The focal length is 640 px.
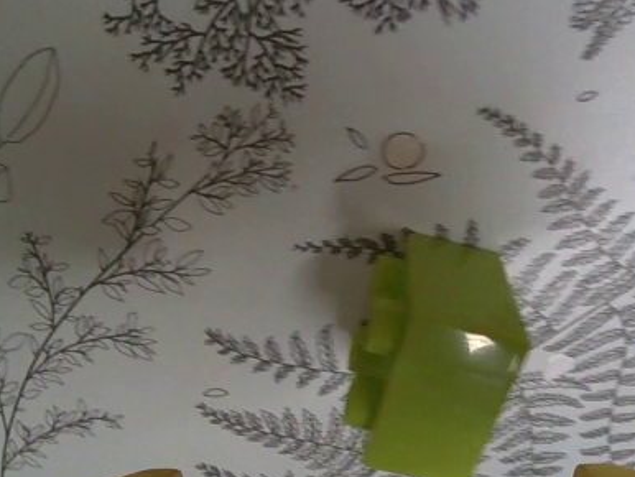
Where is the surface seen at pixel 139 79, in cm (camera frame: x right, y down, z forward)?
(-3.1, -2.8, 11.6)

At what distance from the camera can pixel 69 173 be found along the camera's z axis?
0.409ft

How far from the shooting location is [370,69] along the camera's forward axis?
11.2 cm

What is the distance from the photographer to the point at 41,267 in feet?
0.439

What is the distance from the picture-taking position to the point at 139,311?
0.446 ft

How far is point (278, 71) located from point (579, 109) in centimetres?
5.3

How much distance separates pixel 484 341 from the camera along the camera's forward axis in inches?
3.73

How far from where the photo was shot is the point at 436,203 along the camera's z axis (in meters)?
0.120

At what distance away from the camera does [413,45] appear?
0.109 metres

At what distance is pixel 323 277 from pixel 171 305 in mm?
32

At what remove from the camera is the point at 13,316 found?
0.139 m

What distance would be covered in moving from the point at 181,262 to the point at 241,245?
1.3cm

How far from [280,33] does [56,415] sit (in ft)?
0.329

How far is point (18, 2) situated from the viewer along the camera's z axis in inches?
4.43

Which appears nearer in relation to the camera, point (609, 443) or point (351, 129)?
point (351, 129)

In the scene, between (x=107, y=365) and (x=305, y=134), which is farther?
(x=107, y=365)

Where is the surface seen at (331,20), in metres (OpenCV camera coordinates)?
(0.002, -0.037, 0.109)

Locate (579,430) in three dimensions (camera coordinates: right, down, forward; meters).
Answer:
(0.059, 0.043, 0.139)

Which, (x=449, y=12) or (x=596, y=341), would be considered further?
(x=596, y=341)

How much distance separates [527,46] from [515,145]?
0.056ft

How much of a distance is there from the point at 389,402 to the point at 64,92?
7.9cm
